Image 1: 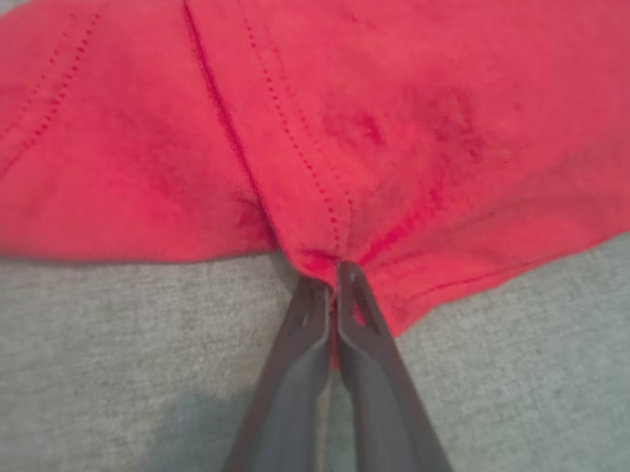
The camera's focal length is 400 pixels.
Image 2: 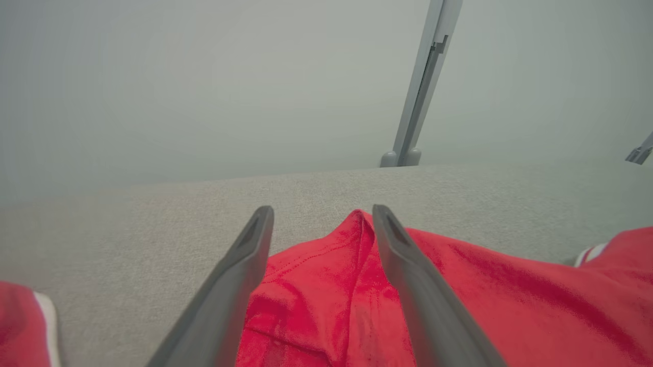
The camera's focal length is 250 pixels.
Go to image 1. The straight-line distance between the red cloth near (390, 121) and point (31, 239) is 83 mm.
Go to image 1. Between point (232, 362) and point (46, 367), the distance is 37 mm.
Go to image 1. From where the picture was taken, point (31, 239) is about 86 mm away.
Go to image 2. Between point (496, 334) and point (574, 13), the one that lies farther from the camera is point (574, 13).
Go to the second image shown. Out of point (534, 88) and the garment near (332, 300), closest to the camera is the garment near (332, 300).
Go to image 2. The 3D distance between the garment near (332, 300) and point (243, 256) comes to 96 mm.
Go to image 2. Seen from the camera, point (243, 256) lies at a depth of 78 mm.
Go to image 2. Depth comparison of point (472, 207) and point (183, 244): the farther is point (472, 207).
